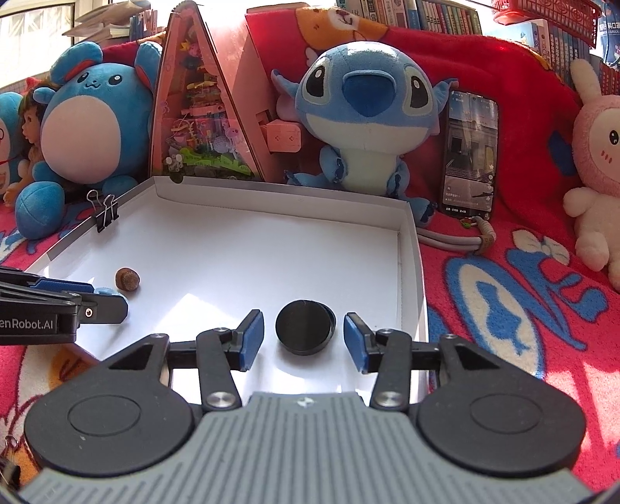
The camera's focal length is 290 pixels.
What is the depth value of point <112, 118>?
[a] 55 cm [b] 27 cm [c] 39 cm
b
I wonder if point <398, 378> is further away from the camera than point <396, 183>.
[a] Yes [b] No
b
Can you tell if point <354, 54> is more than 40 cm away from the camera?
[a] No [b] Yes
a
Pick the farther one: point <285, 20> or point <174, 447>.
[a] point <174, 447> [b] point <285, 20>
b
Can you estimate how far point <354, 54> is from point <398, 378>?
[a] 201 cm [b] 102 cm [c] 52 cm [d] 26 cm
d
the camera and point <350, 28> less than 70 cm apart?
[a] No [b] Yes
b
